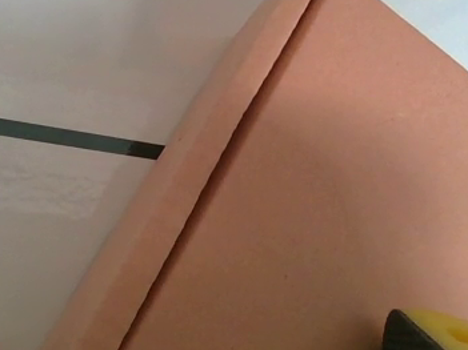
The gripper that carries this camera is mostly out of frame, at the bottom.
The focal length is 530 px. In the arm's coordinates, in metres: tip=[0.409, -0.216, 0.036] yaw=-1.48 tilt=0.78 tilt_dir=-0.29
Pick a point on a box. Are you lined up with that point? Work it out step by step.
Box: pixel (360, 220)
Spot straight below the gripper: (178, 334)
Gap right in the picture ≈ 0.031 m
Gap up in the picture ≈ 0.020 m
Picture right, in the arm's axes = (cos(yaw), sin(yaw)) = (cos(-1.48), sin(-1.48)) = (0.091, -0.996)
Picture up, in the arm's axes = (-sin(yaw), cos(yaw)) = (0.996, 0.091)
Move = gap right × picture right + gap up × picture up = 0.031 × (0.091, -0.996) + 0.020 × (0.996, 0.091) = (0.023, -0.029) m
Goal = tip + move = (0.409, -0.216) + (0.023, -0.029) = (0.432, -0.245) m
Length of the move = √(0.023² + (-0.029)²) = 0.037 m
Lined up (within 0.02 m)? 0.037 ≥ 0.02, so no
